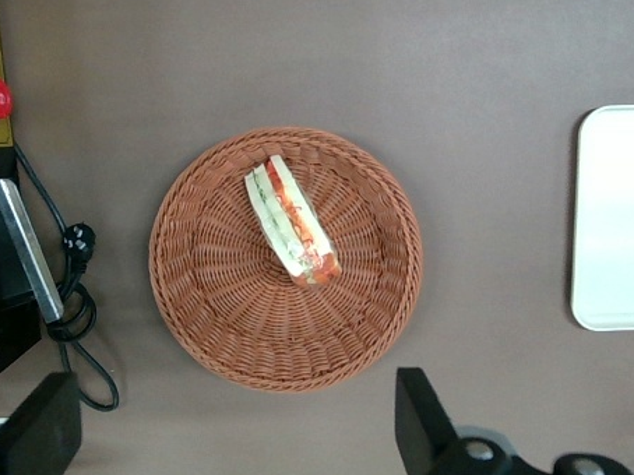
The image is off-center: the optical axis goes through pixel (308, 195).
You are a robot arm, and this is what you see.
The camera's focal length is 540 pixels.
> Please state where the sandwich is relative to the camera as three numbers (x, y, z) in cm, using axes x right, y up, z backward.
(-1.5, -2.3, -52.5)
